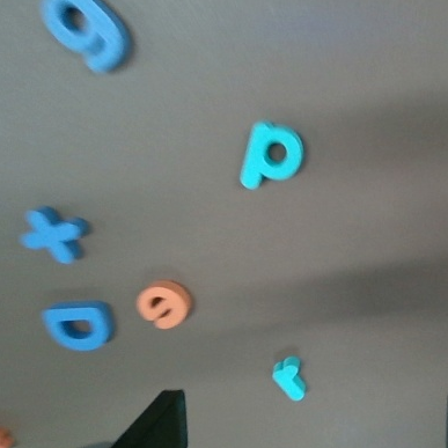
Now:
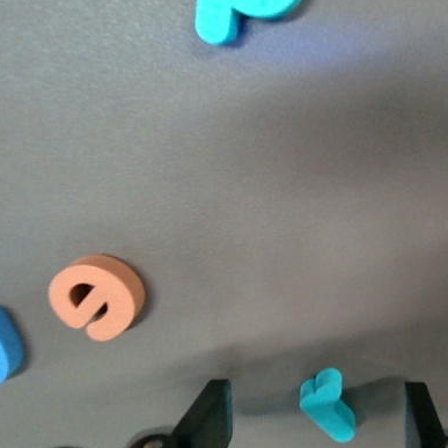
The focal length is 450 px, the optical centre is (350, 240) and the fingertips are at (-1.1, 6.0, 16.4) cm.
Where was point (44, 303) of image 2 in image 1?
[131, 305]
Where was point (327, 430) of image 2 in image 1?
[287, 392]
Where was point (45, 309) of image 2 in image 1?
[131, 308]
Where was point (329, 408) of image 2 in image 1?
[289, 379]
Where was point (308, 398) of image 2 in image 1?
[277, 373]
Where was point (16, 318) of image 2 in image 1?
[113, 311]
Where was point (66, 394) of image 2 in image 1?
[135, 356]
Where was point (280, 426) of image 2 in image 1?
[259, 388]
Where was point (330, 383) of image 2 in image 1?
[292, 366]
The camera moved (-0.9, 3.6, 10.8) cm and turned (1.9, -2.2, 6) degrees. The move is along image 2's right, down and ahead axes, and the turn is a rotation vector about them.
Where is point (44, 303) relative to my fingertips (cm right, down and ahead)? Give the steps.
Same point in image 1: (131, 305)
Lens distortion: small
Without the rotation = (131, 305) rotated by (-1.9, 2.2, -6) degrees = (159, 340)
Parallax in x = 159 - 44 = 115 px
Pixels from centre = 159 - 350 = -191 px
Depth = (focal length * move right - pixels from centre * move ahead) / parallax = (450 * (-0.9) - (-191) * 10.8) / 115 = (-405 - (-2062.8)) / 115 = 1657.8 / 115 = 14.4 cm
Right of the camera = (x - centre x) * depth / focal length = (44 - 350) * 14.4 / 450 = -9.8 cm
Down from the camera = (y - centre y) * depth / focal length = (303 - 240) * 14.4 / 450 = 2.0 cm
From the fingertips = (right, down, depth) - fingertips = (-9.8, 2.0, 14.4) - (-1.1, 6.0, 16.4) = (-8.7, -4.0, -2.0) cm
If I closed now, would that point be between the fingertips? no
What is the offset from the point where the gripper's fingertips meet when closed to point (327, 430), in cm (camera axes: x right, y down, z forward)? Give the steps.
Same point in image 1: (287, 392)
Lens distortion: small
Without the rotation = (287, 392) rotated by (-1.9, 2.2, -6) degrees = (321, 413)
Parallax in y = 413 - 430 = -17 px
Pixels from centre = 413 - 240 = 173 px
Depth = (focal length * move down - pixels from centre * move ahead) / parallax = (450 * 3.6 - 173 * 10.8) / (-17) = (1620 - 1868.4) / (-17) = -248.4 / (-17) = 14.6 cm
Right of the camera = (x - centre x) * depth / focal length = (327 - 350) * 14.6 / 450 = -0.7 cm
Down from the camera = (y - centre y) * depth / focal length = (430 - 240) * 14.6 / 450 = 6.2 cm
From the fingertips = (right, down, depth) - fingertips = (-0.7, 6.2, 14.6) - (-1.1, 6.0, 16.4) = (0.4, 0.2, -1.8) cm
If I closed now, would that point be between the fingertips? yes
